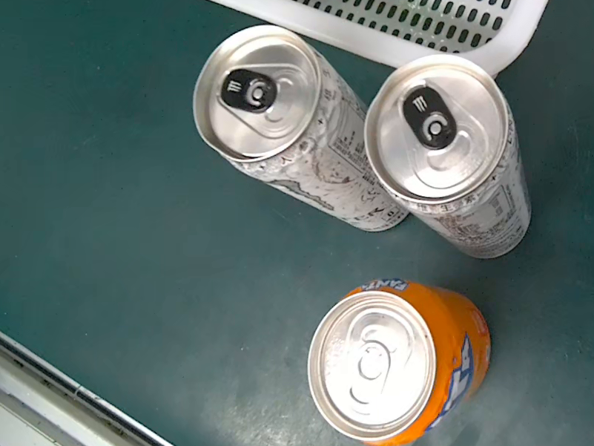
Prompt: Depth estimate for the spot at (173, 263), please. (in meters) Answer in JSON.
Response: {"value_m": 0.403}

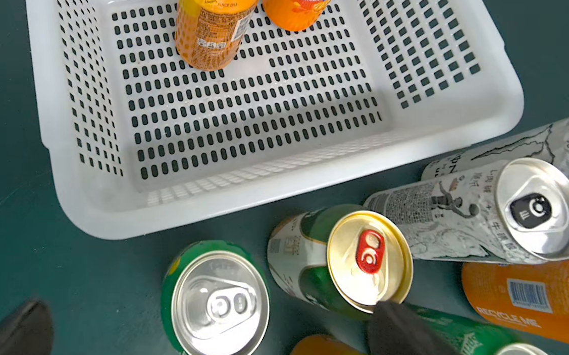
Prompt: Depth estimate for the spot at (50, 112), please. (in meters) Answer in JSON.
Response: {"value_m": 0.184}

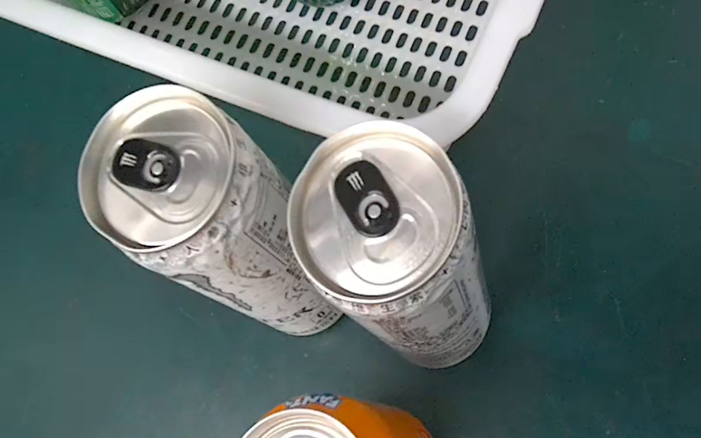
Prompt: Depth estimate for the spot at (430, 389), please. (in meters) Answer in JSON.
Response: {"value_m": 0.305}

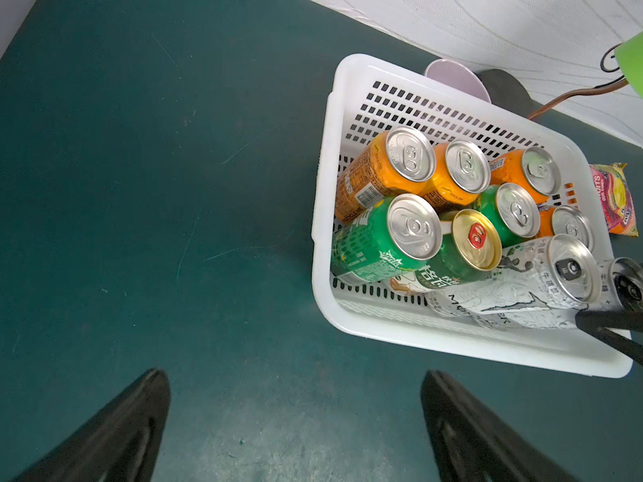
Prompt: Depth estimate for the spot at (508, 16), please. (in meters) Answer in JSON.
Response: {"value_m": 0.456}

